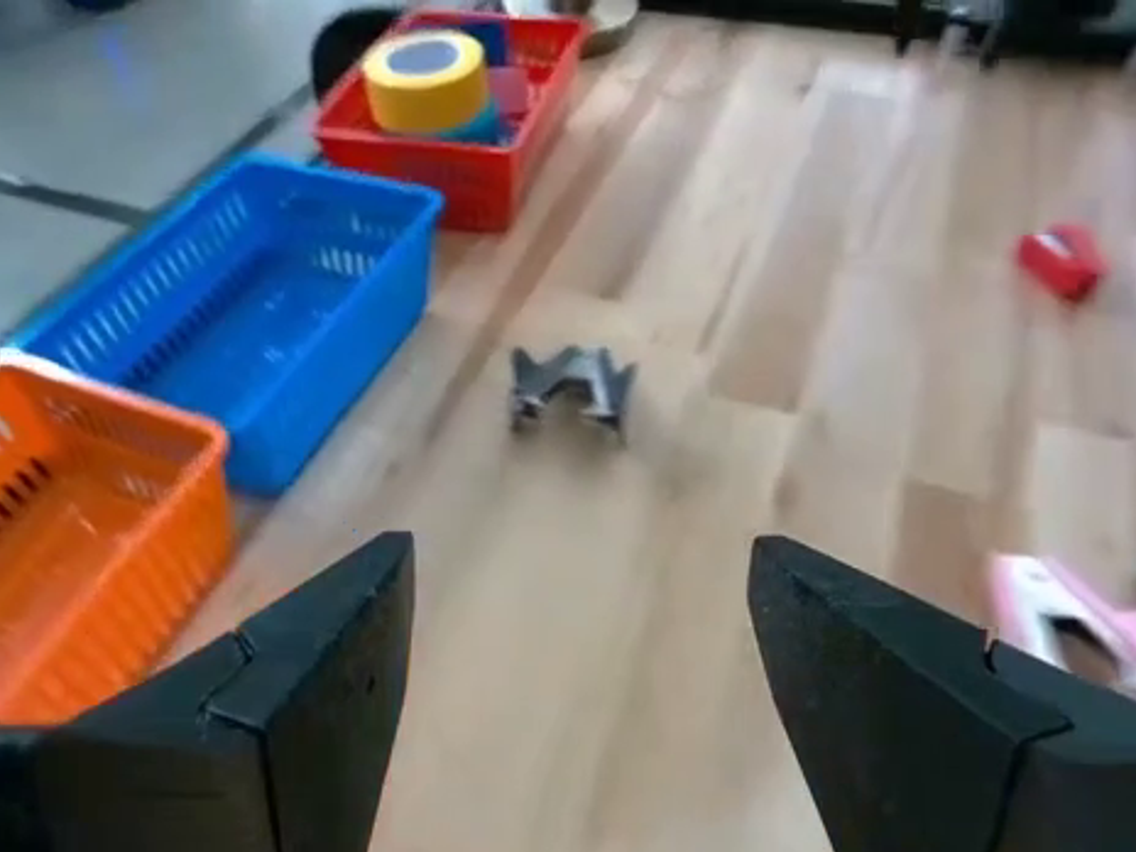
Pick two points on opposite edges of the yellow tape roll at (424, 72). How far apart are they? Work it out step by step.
Actual span ≈ 5.8 cm
Opposite edges: (369, 92), (484, 73)
Span in pixels = √((484 − 369)² + (92 − 73)²) = 117 px
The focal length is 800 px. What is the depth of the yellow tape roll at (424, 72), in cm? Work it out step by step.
Distance from the camera = focal length × actual span ÷ span in pixels = 800 × 5.8 ÷ 117 = 39.7 cm
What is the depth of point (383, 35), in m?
0.499
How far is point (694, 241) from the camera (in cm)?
40.8
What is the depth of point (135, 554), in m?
0.238
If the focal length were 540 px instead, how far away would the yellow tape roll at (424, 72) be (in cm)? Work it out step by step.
Distance from the camera = focal length × actual span ÷ span in pixels = 540 × 5.8 ÷ 117 = 26.8 cm
